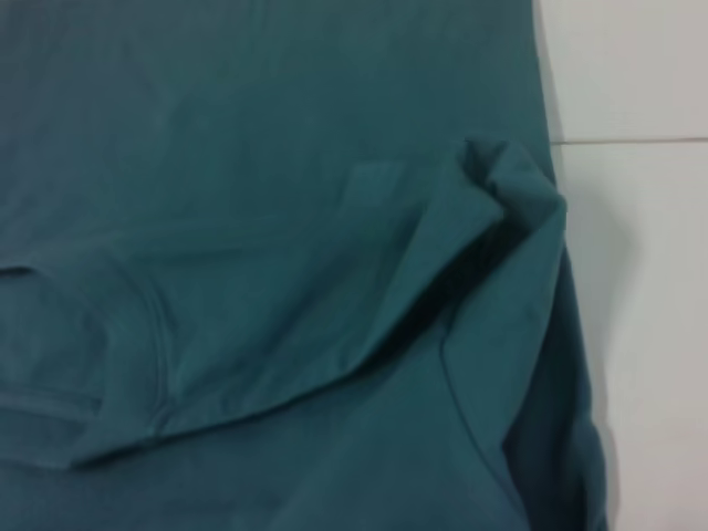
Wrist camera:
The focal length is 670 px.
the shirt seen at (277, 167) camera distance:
33.6 centimeters
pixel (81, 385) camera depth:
27.9 centimeters
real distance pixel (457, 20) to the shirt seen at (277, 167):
13.9 centimeters
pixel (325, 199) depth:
31.6 centimeters
